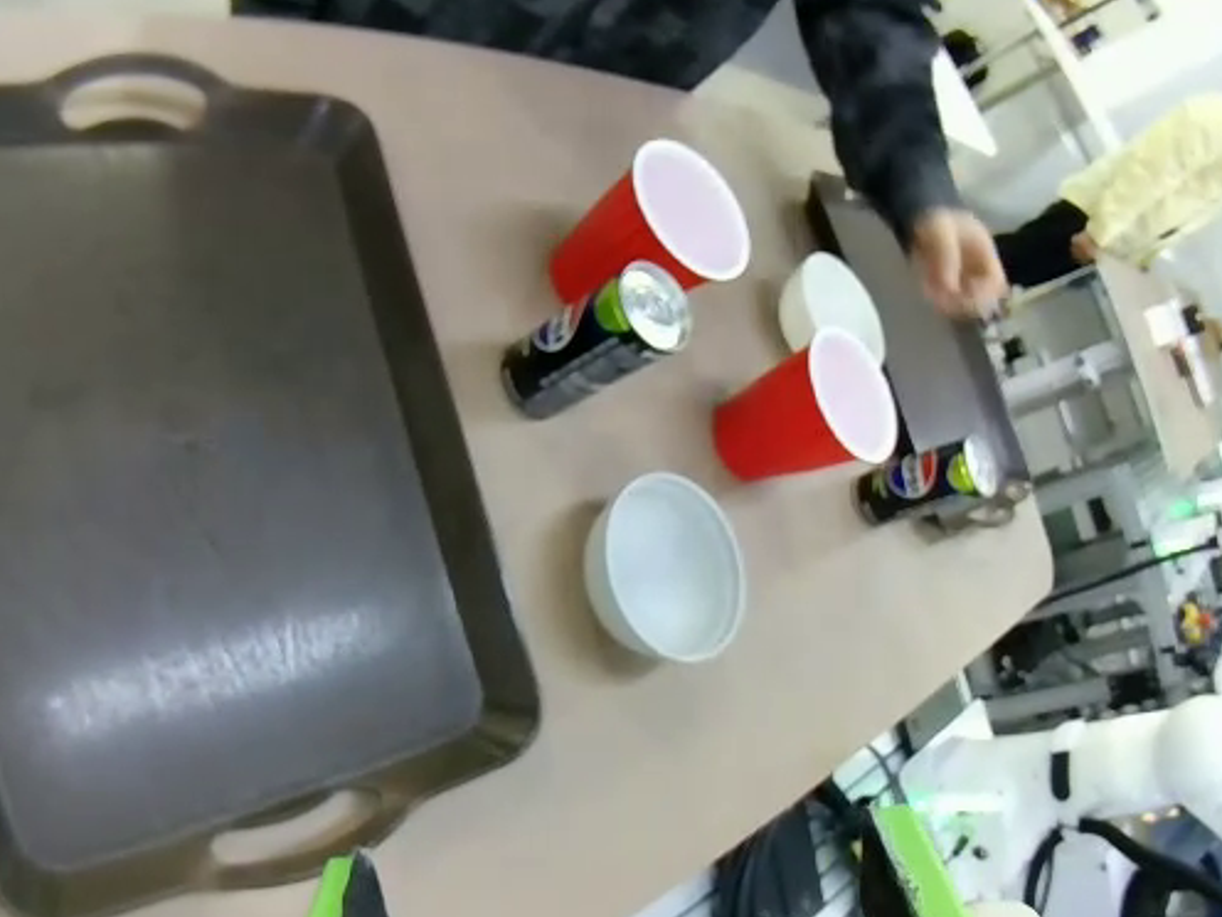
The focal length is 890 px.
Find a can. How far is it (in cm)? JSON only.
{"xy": [636, 321], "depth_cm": 45.4}
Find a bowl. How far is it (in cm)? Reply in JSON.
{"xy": [663, 558], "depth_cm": 54.6}
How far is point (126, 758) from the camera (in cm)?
34.2
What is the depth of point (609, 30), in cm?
66.8
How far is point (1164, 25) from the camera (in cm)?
311.1
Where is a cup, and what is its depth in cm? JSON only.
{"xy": [668, 213], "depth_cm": 52.1}
